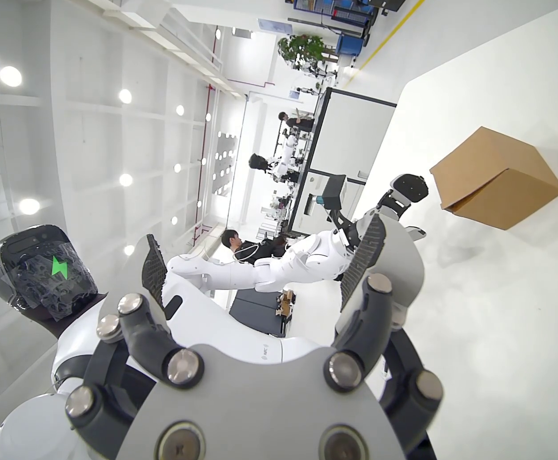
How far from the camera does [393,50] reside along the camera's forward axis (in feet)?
8.456

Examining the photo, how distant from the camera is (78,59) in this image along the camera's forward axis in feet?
9.101

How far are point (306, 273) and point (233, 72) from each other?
702.7 cm

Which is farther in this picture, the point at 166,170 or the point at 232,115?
the point at 232,115

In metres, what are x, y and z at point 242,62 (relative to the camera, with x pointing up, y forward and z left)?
(4.619, 5.558, 1.030)

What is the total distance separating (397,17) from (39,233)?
423.6 cm

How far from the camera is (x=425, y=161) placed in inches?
19.23

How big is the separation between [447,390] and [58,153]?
15.323 ft

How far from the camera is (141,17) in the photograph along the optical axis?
2.833m

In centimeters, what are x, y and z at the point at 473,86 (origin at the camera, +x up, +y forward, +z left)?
(26.9, 37.7, -36.7)

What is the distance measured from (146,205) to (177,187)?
42.60 inches

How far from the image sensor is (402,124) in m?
0.634

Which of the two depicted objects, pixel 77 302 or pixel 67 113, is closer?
pixel 77 302

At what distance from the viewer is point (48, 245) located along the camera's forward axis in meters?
0.411

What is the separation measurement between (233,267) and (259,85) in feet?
21.637

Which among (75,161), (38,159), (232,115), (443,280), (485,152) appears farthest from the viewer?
(232,115)

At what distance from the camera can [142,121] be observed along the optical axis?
4164 mm

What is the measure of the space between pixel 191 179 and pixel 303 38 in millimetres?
4587

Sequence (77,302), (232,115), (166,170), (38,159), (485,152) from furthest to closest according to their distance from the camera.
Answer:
1. (232,115)
2. (166,170)
3. (38,159)
4. (77,302)
5. (485,152)

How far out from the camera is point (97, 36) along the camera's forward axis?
9.561ft

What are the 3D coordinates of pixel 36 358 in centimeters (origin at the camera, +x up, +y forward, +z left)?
(-202.9, 286.2, 378.8)

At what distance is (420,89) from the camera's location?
1.864 ft
